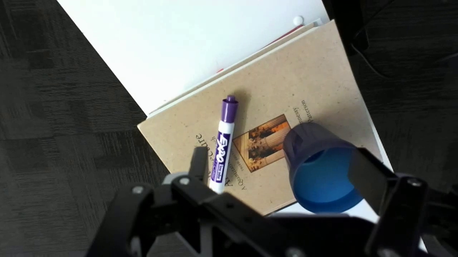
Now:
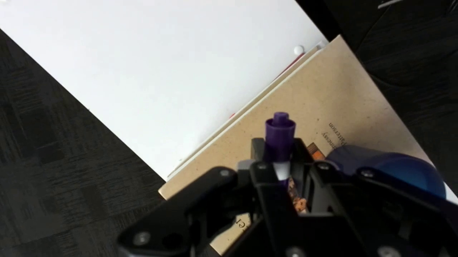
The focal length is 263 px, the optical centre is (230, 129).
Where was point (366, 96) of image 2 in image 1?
[341, 84]
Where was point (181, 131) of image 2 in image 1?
[169, 73]
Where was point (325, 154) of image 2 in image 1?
[291, 126]
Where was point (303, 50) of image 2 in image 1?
[302, 22]
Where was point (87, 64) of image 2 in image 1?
out of view
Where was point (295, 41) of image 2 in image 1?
[297, 10]
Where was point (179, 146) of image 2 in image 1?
[165, 87]
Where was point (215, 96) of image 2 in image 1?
[208, 47]
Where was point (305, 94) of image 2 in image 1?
[287, 69]
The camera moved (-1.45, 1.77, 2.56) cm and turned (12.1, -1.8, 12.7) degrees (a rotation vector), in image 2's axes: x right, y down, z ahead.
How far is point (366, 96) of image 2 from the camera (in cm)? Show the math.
Same point in image 1: (341, 84)
Lens distortion: small
Corrected for the turn = (341, 84) rotated by (-12.1, 1.8, -12.7) degrees = (342, 115)
Disparity in x = 342 − 366 = -24 px
Pixels from centre = 342 − 230 = 112 px
Depth = (focal length × move right − pixels from centre × move ahead) ÷ disparity = (263 × (-1.45) − 112 × 2.56) ÷ (-24) = (-381.35 − 286.72) ÷ (-24) = -668.07 ÷ (-24) = 27.8 cm
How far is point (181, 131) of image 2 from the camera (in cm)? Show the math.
Same point in image 1: (169, 73)
Lens distortion: small
Corrected for the turn = (169, 73) rotated by (-12.1, 1.8, -12.7) degrees = (174, 143)
Disparity in y = 143 − 131 = 12 px
Pixels from centre = 143 − 129 = 14 px
Depth = (focal length × move down − pixels from centre × move ahead) ÷ disparity = (263 × 1.77 − 14 × 2.56) ÷ 12 = (465.51 − 35.84) ÷ 12 = 429.67 ÷ 12 = 35.8 cm
